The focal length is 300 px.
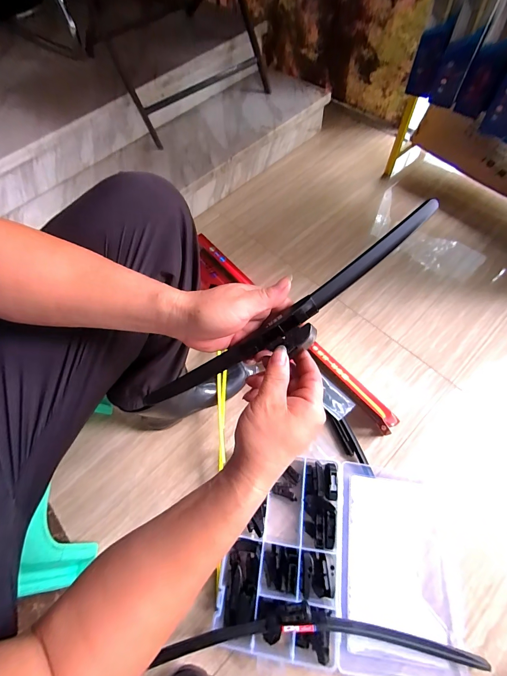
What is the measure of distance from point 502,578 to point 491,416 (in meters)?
0.30

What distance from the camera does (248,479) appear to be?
0.842ft

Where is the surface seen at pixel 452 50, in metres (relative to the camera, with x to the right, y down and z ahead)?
(0.444, -0.642, 0.675)

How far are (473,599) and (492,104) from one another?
3.197ft

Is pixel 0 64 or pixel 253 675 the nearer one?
pixel 253 675

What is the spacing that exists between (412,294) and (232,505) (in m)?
0.76

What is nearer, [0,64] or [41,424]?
[41,424]

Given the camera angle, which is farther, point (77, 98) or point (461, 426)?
point (77, 98)

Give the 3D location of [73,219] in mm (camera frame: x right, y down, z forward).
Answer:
(-206, -136, 346)

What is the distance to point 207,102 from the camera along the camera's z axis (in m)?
1.07

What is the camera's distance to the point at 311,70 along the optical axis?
1.29 m

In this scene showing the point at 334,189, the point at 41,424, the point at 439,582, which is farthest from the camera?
the point at 334,189

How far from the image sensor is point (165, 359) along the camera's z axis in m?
0.48

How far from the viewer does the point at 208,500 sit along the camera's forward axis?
26.8 cm

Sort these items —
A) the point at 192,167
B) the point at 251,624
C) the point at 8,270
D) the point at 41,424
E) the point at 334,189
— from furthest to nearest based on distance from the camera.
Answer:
the point at 334,189 → the point at 192,167 → the point at 251,624 → the point at 41,424 → the point at 8,270

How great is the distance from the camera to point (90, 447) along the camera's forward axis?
68.4 cm

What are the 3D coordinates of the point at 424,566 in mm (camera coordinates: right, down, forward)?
(306, 409, 542)

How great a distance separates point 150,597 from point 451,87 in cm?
108.1

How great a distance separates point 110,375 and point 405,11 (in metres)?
1.41

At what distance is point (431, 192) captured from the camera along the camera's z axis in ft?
3.36

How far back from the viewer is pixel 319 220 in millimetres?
967

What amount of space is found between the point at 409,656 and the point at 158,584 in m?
0.51

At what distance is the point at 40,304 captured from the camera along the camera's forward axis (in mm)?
288
